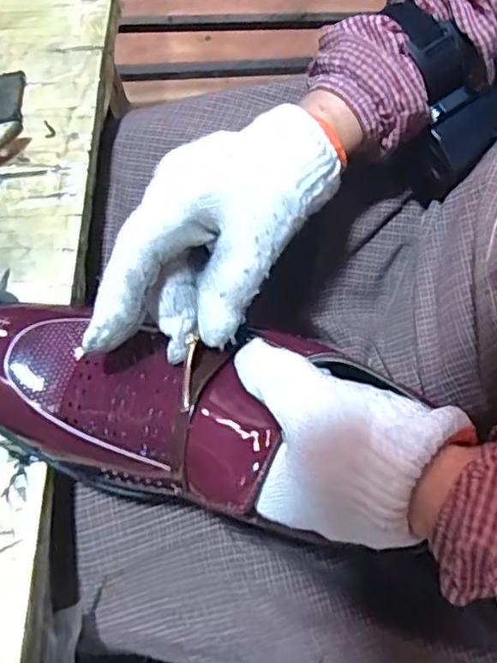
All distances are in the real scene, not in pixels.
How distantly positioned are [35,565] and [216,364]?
0.461 feet

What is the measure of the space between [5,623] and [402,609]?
0.634 ft

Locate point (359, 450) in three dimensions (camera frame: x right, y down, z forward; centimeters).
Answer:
(4.7, 4.6, 26.3)

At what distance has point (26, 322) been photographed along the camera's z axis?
0.34 meters

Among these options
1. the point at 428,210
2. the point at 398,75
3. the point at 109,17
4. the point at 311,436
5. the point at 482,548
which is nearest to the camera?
the point at 482,548

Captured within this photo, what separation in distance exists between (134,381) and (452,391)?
169 mm

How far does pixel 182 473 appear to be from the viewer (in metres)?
0.31

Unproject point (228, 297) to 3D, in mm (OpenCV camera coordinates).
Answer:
(-9, -19, 301)

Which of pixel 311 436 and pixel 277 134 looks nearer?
pixel 311 436

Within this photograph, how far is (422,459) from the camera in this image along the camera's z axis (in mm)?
255

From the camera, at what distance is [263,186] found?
0.982 feet

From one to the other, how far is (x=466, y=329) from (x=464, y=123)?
0.413ft

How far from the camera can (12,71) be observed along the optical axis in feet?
1.41

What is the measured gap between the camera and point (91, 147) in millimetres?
411

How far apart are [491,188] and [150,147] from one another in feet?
0.85

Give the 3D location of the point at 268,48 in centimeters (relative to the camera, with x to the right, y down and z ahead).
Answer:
(3.6, -53.0, 103.3)

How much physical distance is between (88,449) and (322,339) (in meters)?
0.17

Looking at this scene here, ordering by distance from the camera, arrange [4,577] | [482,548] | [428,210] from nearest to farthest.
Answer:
[482,548], [4,577], [428,210]

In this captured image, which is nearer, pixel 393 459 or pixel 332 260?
pixel 393 459

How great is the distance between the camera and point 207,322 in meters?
0.31

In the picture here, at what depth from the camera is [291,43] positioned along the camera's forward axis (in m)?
1.02

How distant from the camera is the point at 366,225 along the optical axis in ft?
1.31

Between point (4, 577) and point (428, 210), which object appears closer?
point (4, 577)
